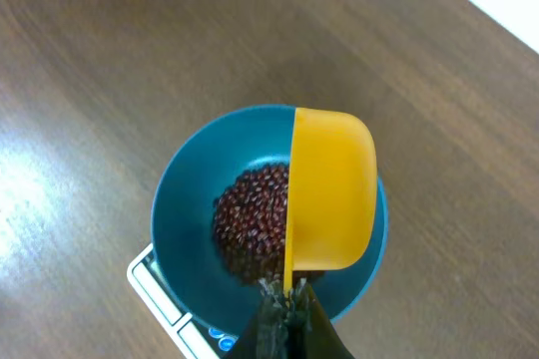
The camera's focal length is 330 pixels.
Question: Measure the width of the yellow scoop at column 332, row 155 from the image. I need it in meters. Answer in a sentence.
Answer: The true width of the yellow scoop at column 332, row 155 is 0.030 meters.

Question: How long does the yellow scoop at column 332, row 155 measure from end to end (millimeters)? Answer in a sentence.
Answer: The estimate for the length of the yellow scoop at column 332, row 155 is 57 millimeters.

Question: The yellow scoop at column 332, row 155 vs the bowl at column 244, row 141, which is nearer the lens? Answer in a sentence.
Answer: Looking at the yellow scoop at column 332, row 155 and the bowl at column 244, row 141, what sits nearer the lens is the yellow scoop.

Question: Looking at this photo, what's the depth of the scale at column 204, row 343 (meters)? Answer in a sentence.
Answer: Looking through the camera, the scale at column 204, row 343 is about 0.290 meters away.

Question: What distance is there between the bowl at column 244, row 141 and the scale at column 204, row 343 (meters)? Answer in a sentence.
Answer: Taking depth into account, the bowl at column 244, row 141 and the scale at column 204, row 343 are 0.185 meters apart.

